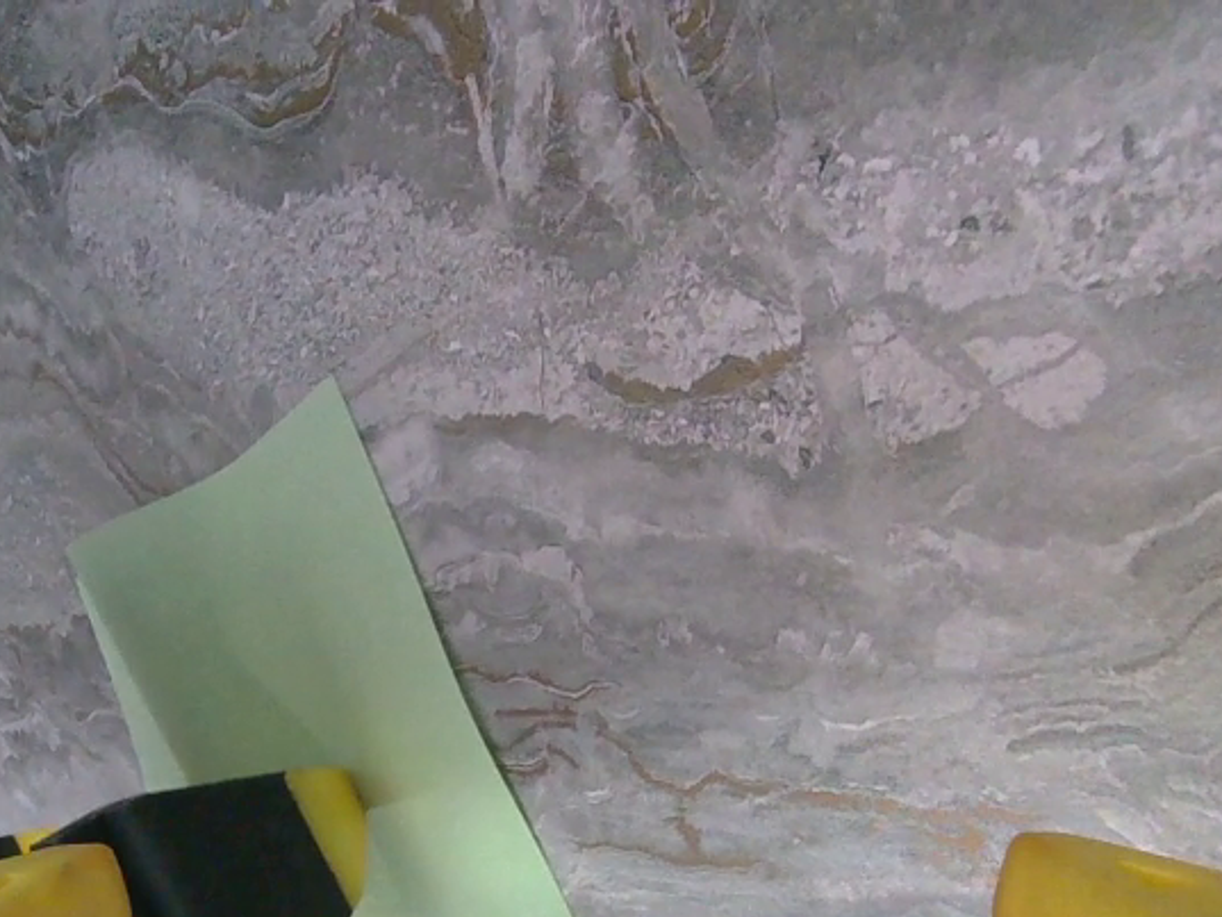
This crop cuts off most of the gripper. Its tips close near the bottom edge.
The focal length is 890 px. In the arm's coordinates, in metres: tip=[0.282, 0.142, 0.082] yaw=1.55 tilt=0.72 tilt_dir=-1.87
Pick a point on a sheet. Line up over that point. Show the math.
Sheet: pixel (324, 661)
Going straight down, the gripper lands at: (831, 679)
Gap right in the picture ≈ -0.134 m
Gap up in the picture ≈ -0.029 m, ignoring height (the point only appears above the landing spot because of the viewpoint)
Picture right, in the arm's axes = (cos(yaw), sin(yaw)) = (cos(1.55), sin(1.55)) = (0.021, 1.000)
Picture up, in the arm's axes = (-sin(yaw), cos(yaw)) = (-1.000, 0.021)
Move = gap right × picture right + gap up × picture up = -0.134 × (0.021, 1.000) + (-0.029) × (-1.000, 0.021) = (0.026, -0.135) m
New position = tip + move = (0.282, 0.142) + (0.026, -0.135) = (0.308, 0.007) m
Distance to move = √(0.026² + (-0.135)²) = 0.137 m
Lined up before moving (within 0.02 m)? 0.137 ≥ 0.02, so no
